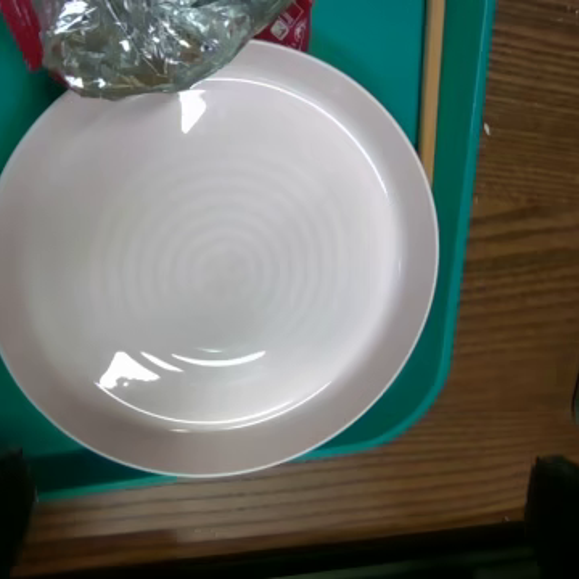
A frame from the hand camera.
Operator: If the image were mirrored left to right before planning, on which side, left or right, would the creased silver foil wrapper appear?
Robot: Right.
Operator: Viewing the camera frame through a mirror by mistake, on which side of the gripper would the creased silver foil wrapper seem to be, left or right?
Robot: Right.
